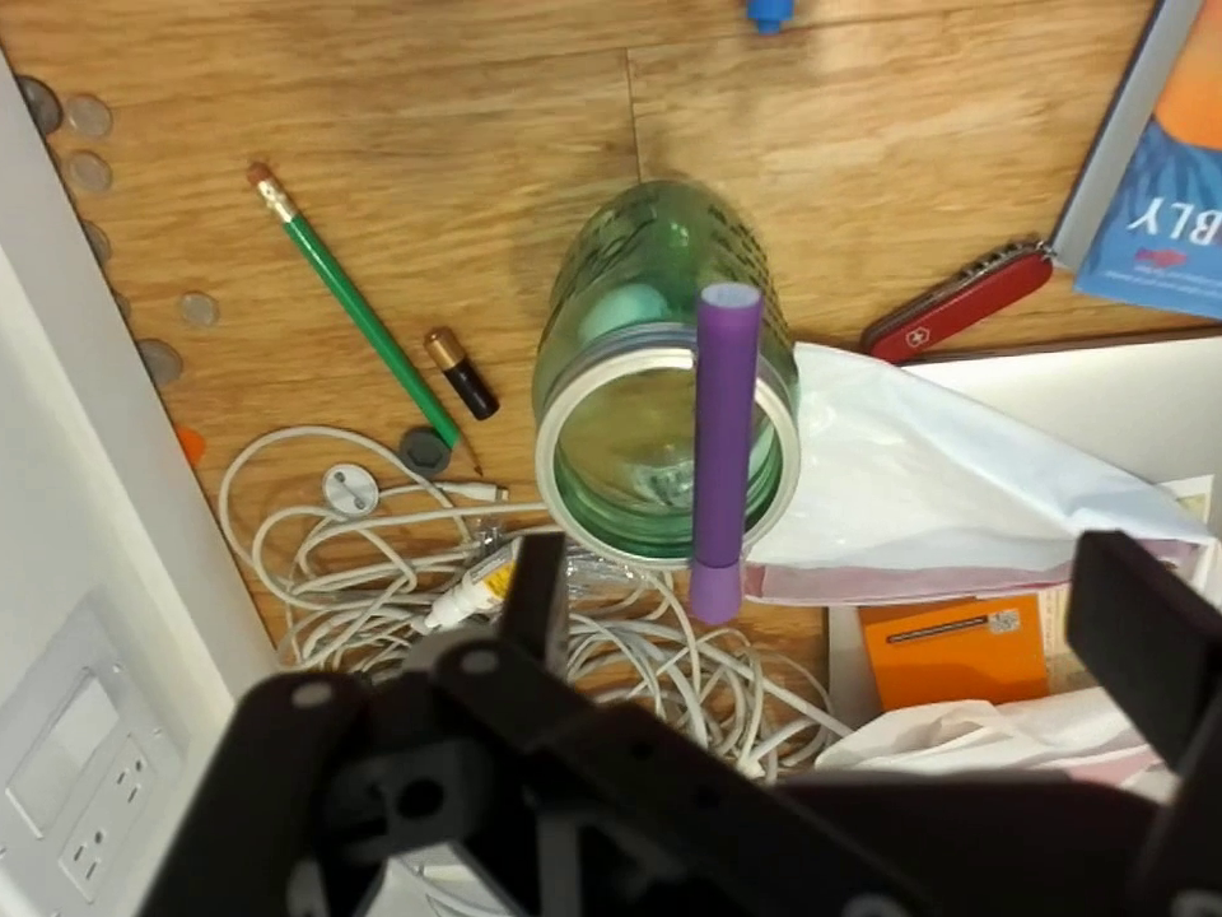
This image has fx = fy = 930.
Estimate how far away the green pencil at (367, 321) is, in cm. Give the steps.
Real size ≈ 18.3 cm
Edges: (251, 164), (480, 474)
Size in pixels = √((480 − 251)² + (474 − 164)²) = 385 px
Depth = focal length × real size / size in pixels = 930 × 18.3 / 385 = 44.2 cm
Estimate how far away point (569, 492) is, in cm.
31.8
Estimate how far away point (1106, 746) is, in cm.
52.6
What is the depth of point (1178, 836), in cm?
7.7
